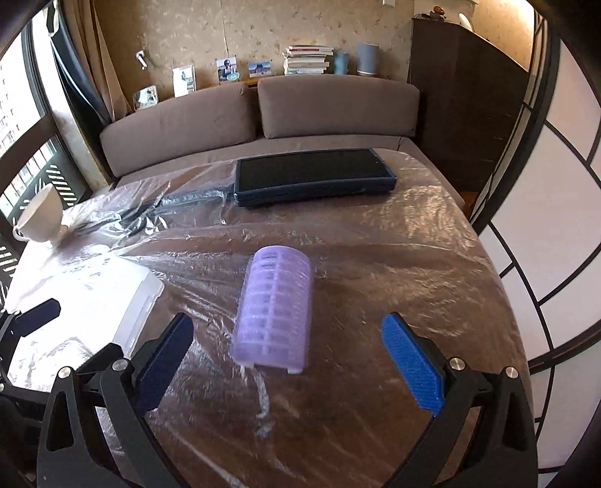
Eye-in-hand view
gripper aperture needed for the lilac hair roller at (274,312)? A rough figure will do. About 4 centimeters
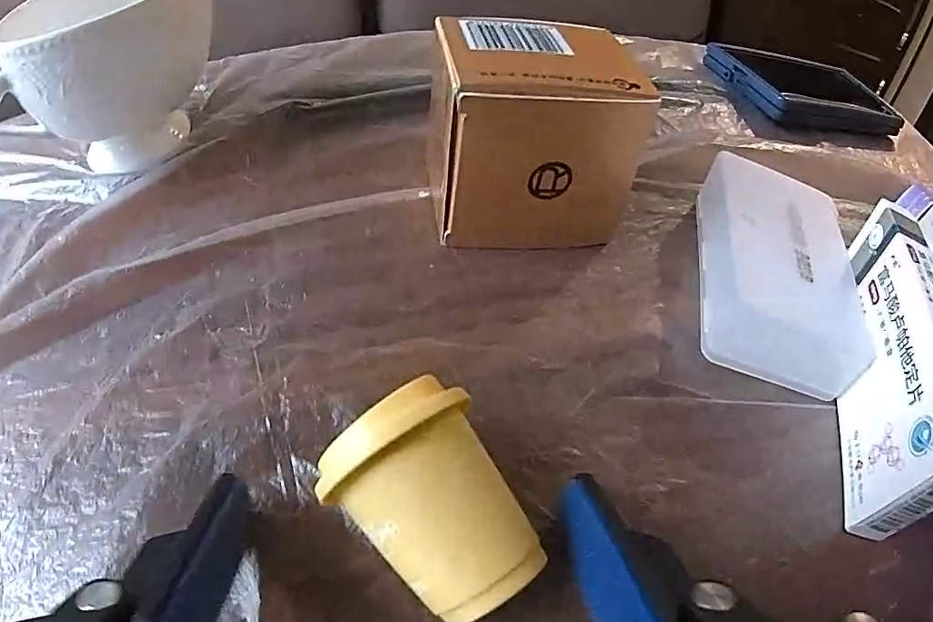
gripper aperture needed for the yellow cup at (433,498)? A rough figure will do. About 3 centimeters
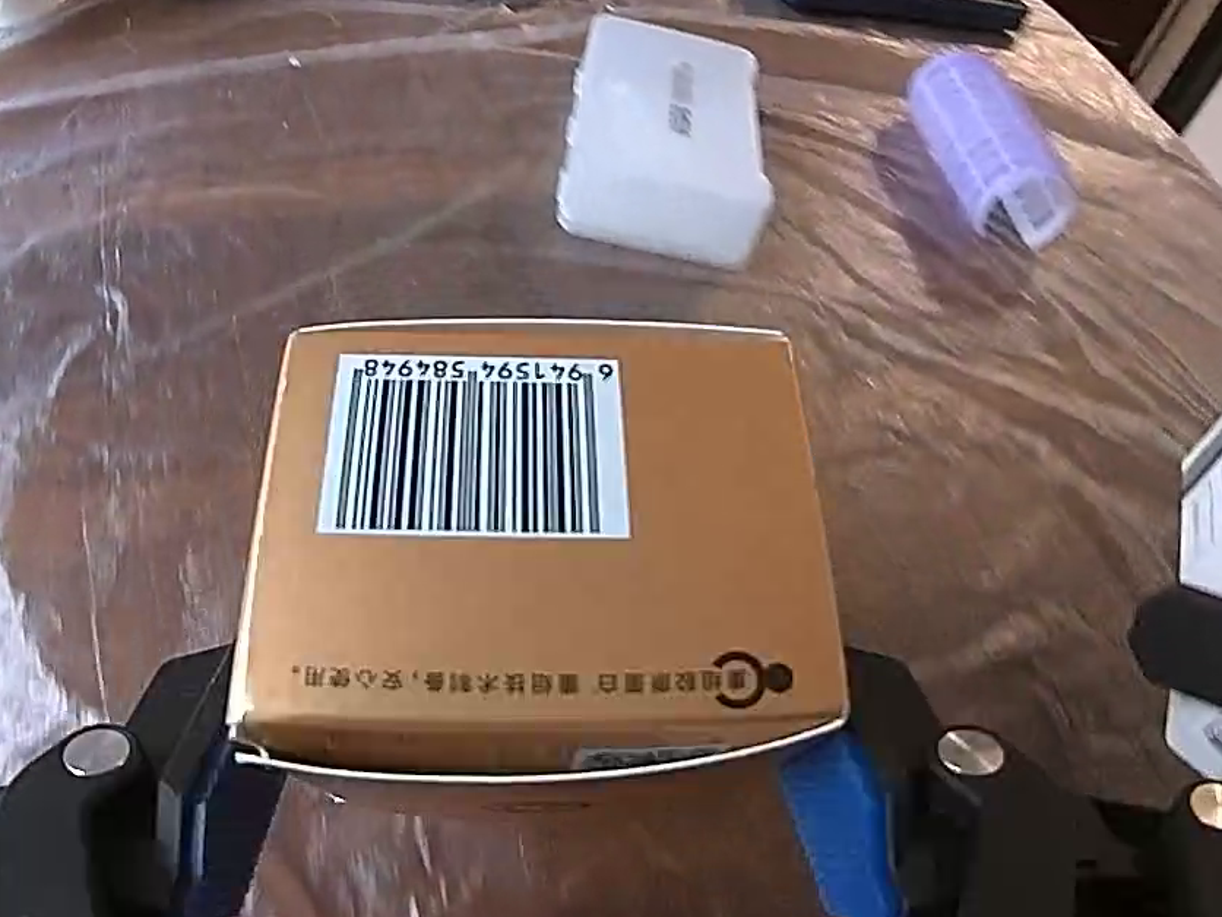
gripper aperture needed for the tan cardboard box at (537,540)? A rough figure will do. About 5 centimeters
